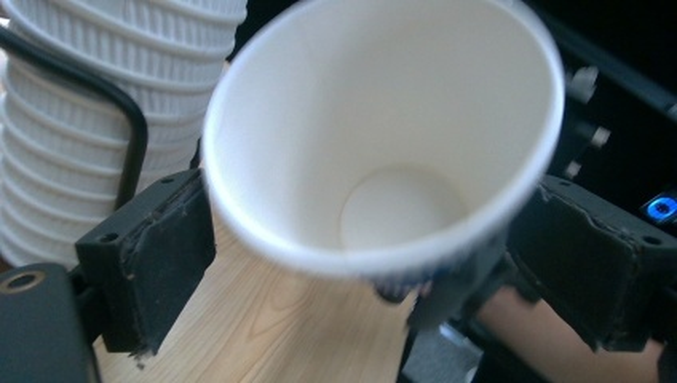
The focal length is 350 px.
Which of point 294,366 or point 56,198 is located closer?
point 56,198

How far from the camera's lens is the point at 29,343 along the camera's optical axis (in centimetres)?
4.8

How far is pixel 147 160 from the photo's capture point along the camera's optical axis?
0.491 ft

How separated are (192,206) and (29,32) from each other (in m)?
0.09

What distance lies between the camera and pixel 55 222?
15.4 cm

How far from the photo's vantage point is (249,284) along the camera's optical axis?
24.9 cm

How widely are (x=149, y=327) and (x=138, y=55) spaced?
0.10 m

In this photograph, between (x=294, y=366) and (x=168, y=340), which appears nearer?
(x=168, y=340)

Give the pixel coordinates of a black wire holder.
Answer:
[136, 130]

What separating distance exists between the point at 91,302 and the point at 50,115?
4.08 inches

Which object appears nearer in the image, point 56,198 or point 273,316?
point 56,198

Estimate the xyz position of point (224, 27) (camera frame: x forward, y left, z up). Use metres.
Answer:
(0.139, 0.046, 0.066)

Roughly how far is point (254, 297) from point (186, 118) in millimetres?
140

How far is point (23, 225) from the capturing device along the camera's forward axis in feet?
0.51

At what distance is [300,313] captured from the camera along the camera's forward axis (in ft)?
0.83

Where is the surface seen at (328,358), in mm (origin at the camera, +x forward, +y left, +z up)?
(235, 7, -114)

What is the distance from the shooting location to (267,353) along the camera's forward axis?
0.22 meters

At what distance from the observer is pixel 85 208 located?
0.15 metres
